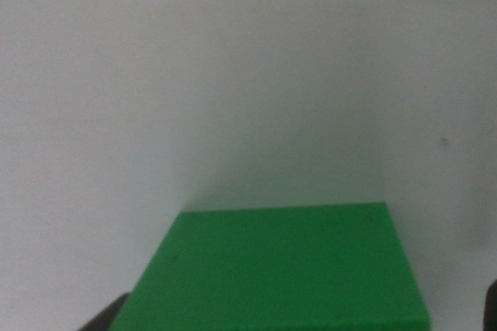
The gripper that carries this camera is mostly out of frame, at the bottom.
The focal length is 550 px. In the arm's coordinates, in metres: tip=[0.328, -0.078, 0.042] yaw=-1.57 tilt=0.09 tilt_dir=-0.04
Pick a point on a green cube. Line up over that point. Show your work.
Green cube: at (280, 300)
Going straight down, the gripper lands at: (325, 287)
Error right in the picture: about -0.009 m
Error up in the picture: about 0.018 m, after correcting for the viewing angle (in raw pixels, the point is below the landing spot)
Picture right, in the arm's axes = (cos(yaw), sin(yaw)) = (cos(-1.57), sin(-1.57)) = (0.001, -1.000)
Picture up, in the arm's axes = (-sin(yaw), cos(yaw)) = (1.000, 0.001)
Move = error right * picture right + error up * picture up = -0.009 * (0.001, -1.000) + 0.018 * (1.000, 0.001) = (0.018, 0.009) m
Goal = tip + move = (0.328, -0.078) + (0.018, 0.009) = (0.346, -0.069) m
Length of the move = sqrt(0.018^2 + 0.009^2) = 0.02012 m
Already lined up (within 0.02 m)? 0.02012 >= 0.02, so no
